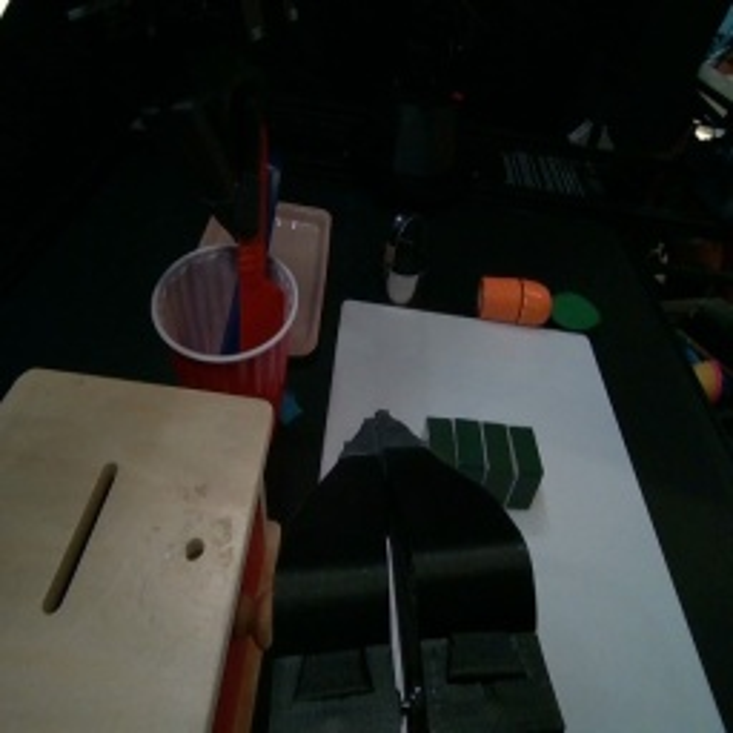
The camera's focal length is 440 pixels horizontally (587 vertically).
point column 542, row 264 or point column 18, row 605 farther away: point column 542, row 264
range to point column 133, row 367: 41.2 cm
depth to point column 513, row 181: 67.4 cm
